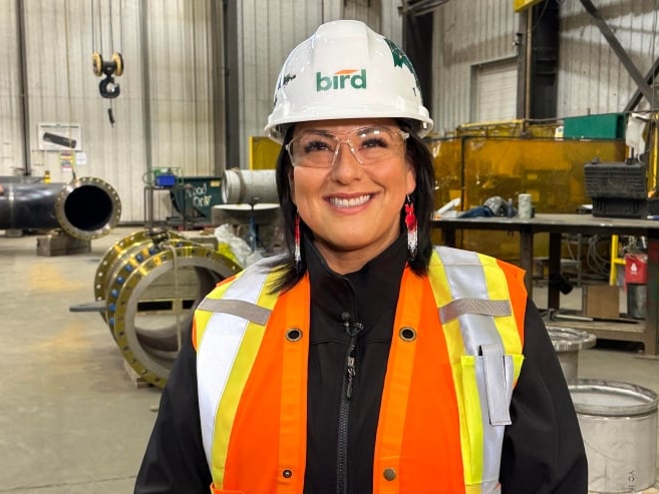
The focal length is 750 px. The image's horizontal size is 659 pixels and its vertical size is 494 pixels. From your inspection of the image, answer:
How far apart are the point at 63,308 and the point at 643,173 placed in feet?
18.8

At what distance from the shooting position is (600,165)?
6177mm

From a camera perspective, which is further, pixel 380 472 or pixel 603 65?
pixel 603 65

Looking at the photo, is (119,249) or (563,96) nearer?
(119,249)

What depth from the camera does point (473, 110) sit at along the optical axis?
14965 millimetres

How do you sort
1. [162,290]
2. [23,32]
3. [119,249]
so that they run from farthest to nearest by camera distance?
[23,32], [119,249], [162,290]

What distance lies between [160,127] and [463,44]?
7069 mm

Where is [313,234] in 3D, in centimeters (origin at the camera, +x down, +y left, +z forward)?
(-2, 3, 146)

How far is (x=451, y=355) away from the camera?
1.28m

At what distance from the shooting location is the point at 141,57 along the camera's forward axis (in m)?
17.1

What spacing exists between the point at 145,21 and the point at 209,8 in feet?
4.92

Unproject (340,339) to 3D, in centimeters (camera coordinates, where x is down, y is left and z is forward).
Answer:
(16, -2, 130)

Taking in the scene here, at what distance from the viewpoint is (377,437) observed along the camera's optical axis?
1222mm

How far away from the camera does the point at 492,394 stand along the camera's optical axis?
1.21 m

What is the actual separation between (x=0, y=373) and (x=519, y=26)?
10579mm

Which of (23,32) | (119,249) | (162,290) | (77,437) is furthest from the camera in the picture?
(23,32)

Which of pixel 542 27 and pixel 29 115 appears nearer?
pixel 542 27

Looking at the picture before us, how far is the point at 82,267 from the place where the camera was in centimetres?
1081

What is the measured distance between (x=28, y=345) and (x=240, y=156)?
10671 mm

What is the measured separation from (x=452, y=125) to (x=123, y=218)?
25.0 feet

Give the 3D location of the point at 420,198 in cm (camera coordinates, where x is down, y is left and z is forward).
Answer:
(-10, -18, 149)

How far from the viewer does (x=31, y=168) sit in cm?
1656

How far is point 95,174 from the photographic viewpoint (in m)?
16.9
